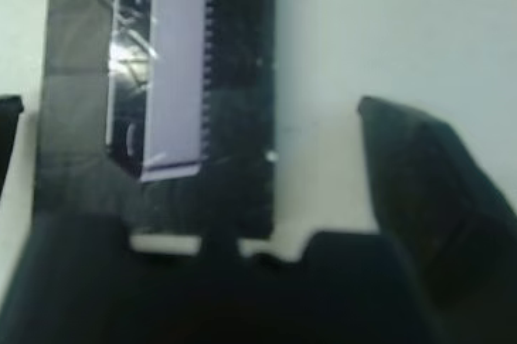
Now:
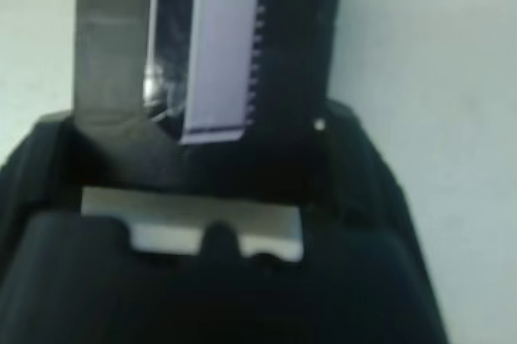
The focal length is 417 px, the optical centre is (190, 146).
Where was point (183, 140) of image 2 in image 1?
moved
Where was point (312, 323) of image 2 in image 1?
on the gripper
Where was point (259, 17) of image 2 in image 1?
moved
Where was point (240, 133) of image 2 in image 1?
moved
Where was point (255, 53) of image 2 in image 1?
moved
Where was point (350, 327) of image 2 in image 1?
on the gripper
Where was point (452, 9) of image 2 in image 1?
out of view
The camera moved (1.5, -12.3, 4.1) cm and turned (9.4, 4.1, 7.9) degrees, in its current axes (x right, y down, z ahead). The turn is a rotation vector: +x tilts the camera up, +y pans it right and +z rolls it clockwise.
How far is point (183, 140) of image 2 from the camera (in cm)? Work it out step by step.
Same point in image 1: it moved, so can't triangulate
Estimated depth ≈ 9.8 cm
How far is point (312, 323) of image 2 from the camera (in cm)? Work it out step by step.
Same point in image 1: it moves with the camera, so can't triangulate
Estimated depth ≈ 4.6 cm
